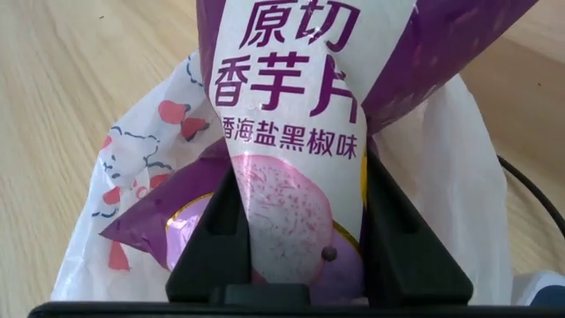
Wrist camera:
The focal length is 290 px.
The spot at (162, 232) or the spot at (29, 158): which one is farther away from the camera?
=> spot at (29, 158)
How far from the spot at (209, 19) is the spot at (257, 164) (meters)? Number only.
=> 0.056
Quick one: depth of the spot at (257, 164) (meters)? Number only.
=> 0.078
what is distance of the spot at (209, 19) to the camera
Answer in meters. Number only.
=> 0.098
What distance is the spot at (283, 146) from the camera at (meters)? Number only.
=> 0.076
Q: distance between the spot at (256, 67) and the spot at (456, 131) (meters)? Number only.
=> 0.139
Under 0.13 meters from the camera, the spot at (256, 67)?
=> yes
